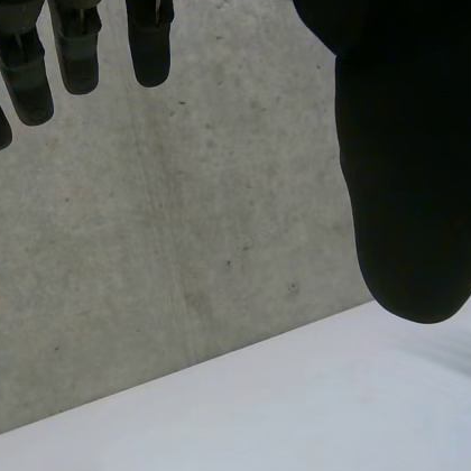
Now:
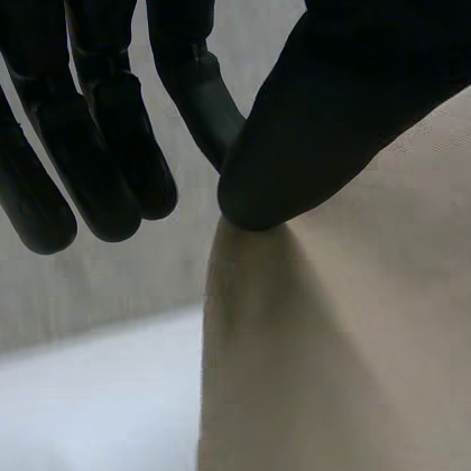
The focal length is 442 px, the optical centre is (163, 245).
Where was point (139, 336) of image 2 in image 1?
[261, 355]
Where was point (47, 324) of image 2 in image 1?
[186, 350]
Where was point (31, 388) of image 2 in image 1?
[186, 403]
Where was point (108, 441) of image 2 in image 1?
[254, 443]
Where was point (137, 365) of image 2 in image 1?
[264, 381]
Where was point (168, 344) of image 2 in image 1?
[286, 362]
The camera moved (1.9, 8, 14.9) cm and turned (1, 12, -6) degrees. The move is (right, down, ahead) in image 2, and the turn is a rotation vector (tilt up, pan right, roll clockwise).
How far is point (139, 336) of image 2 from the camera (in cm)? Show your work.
Match in image 1: (261, 355)
Lens distortion: small
Without the rotation = (261, 355) rotated by (-1, -12, 6) degrees = (155, 366)
Shift in y = 366 - 336 = 30 px
Pixels from centre = 366 - 245 = 121 px
Depth = (focal length * move down - pixels from centre * move ahead) / shift = (442 * 8 - 121 * 14.9) / 30 = (3536 - 1802.9) / 30 = 1733.1 / 30 = 57.8 cm
